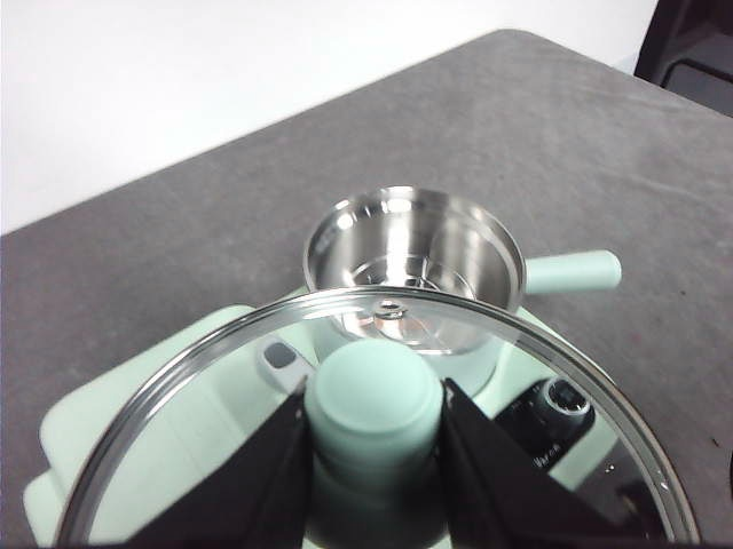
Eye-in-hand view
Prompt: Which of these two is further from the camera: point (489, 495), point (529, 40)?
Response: point (529, 40)

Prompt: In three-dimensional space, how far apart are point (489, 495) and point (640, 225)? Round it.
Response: roughly 62 cm

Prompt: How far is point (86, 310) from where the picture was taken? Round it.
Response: roughly 52 cm

